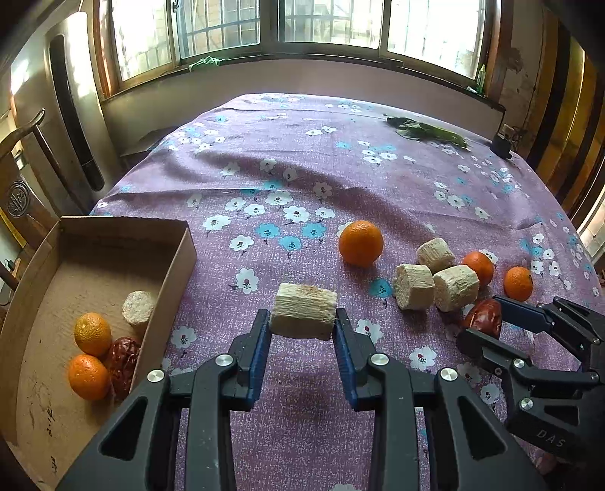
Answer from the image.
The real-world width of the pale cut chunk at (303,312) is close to 29 mm.
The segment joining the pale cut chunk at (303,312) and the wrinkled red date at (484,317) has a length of 121 mm.
